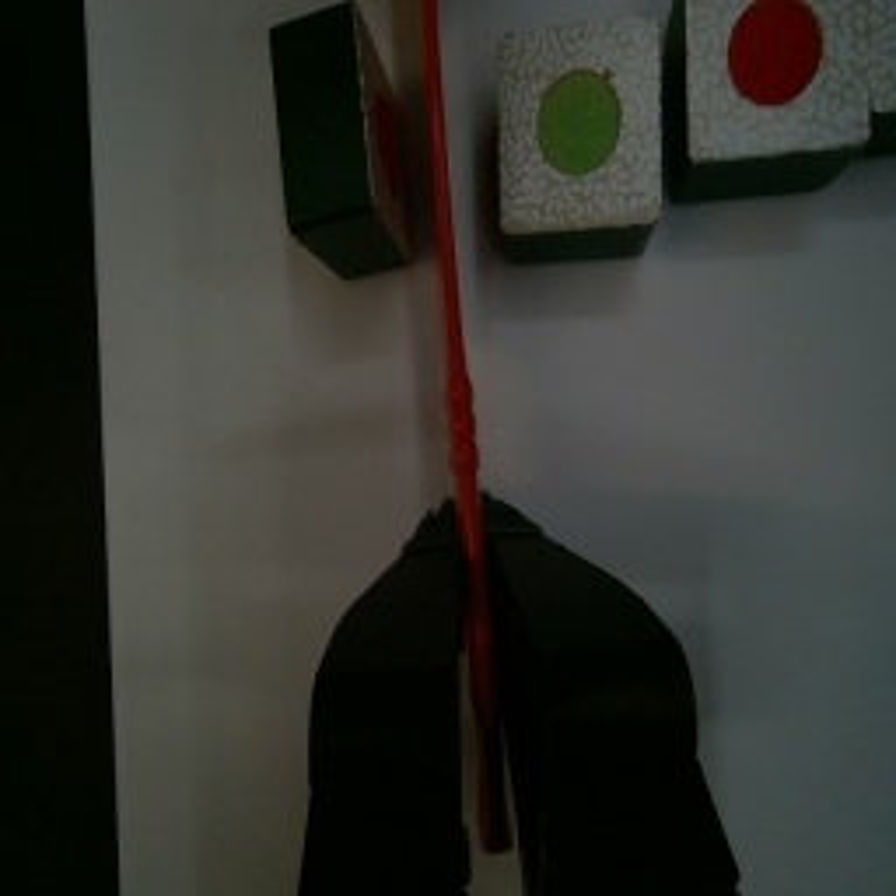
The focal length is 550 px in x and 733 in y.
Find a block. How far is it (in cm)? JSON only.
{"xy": [579, 173], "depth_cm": 11.7}
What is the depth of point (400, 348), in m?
0.15
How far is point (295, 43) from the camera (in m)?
0.11
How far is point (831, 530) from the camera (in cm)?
13.3
